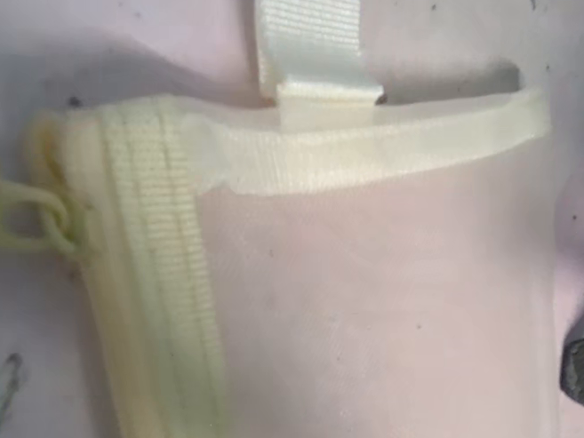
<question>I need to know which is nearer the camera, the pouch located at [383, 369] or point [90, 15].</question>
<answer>Point [90, 15]</answer>
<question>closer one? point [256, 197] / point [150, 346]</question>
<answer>Point [150, 346]</answer>
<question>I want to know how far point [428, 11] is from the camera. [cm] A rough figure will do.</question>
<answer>13 cm</answer>
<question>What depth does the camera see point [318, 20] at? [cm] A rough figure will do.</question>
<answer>11 cm</answer>
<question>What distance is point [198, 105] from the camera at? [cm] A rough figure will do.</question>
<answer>10 cm</answer>
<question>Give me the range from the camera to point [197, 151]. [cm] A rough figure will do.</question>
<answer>9 cm</answer>
